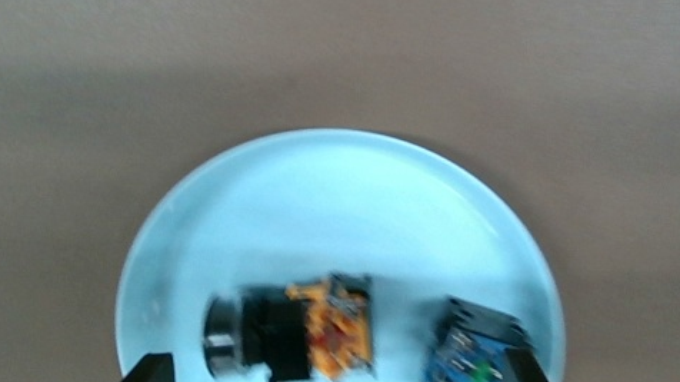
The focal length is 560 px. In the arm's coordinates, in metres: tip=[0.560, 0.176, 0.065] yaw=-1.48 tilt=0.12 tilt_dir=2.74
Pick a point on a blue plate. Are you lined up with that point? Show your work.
Blue plate: at (292, 206)
Spot straight below the gripper: (363, 263)
Error right in the picture ~ -0.030 m
Error up in the picture ~ 0.026 m
Picture right, in the arm's axes = (cos(yaw), sin(yaw)) = (cos(-1.48), sin(-1.48)) = (0.091, -0.996)
Picture up, in the arm's axes = (-sin(yaw), cos(yaw)) = (0.996, 0.091)
Move = error right * picture right + error up * picture up = -0.030 * (0.091, -0.996) + 0.026 * (0.996, 0.091) = (0.023, 0.032) m
Goal = tip + move = (0.560, 0.176) + (0.023, 0.032) = (0.583, 0.208) m
Distance to move = sqrt(0.023**2 + 0.032**2) = 0.039 m
Lined up (within 0.02 m)? 0.039 >= 0.02, so no
